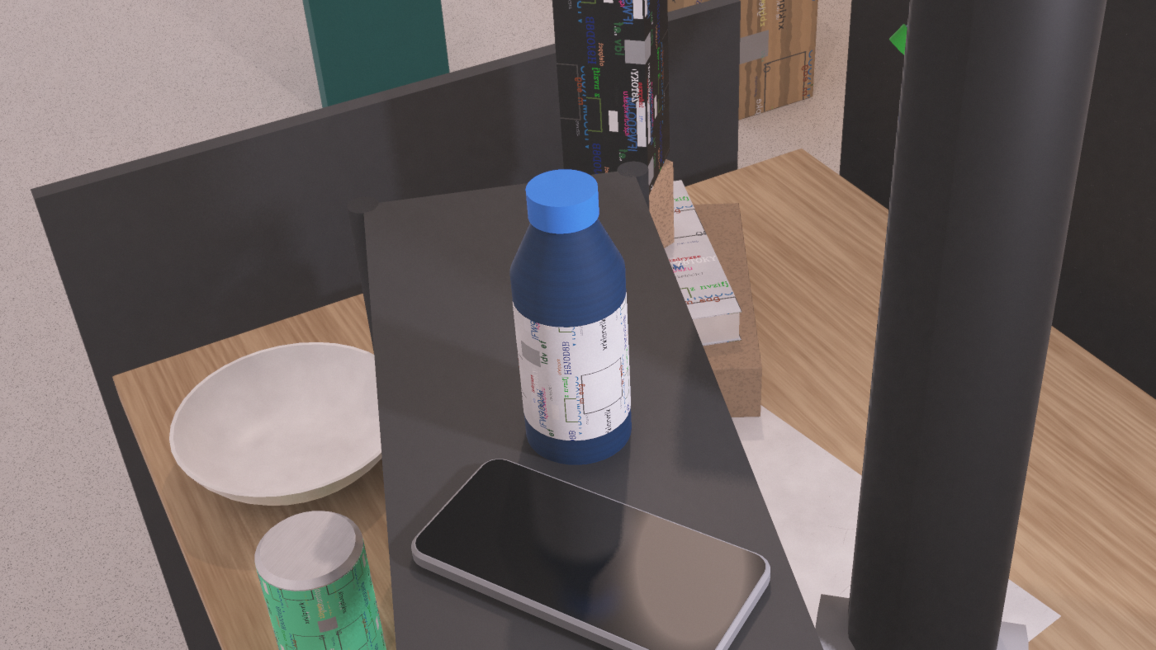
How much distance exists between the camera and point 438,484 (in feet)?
2.032

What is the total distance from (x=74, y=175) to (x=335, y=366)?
2050mm

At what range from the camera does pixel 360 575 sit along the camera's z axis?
0.829m

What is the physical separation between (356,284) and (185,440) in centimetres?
39.4

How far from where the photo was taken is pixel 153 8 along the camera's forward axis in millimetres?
3633

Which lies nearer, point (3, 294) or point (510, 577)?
point (510, 577)

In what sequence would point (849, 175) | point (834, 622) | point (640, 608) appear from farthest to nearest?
point (849, 175)
point (834, 622)
point (640, 608)

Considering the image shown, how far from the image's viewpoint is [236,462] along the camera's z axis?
106.8 centimetres

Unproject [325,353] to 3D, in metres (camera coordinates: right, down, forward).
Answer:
(-0.207, 0.023, 1.118)

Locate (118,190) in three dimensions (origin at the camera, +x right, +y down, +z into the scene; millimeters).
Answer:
(-417, -122, 1235)

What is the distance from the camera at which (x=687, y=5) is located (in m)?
2.978

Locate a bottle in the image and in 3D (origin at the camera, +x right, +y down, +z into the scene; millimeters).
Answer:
[570,323], at (-3, -1, 576)

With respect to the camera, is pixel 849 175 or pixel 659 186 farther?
pixel 849 175

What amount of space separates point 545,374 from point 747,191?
799 mm

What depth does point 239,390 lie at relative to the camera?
3.626 ft

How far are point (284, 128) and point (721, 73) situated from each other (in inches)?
19.38

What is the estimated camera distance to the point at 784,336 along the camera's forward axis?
1.167m

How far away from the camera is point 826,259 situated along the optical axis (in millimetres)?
1256
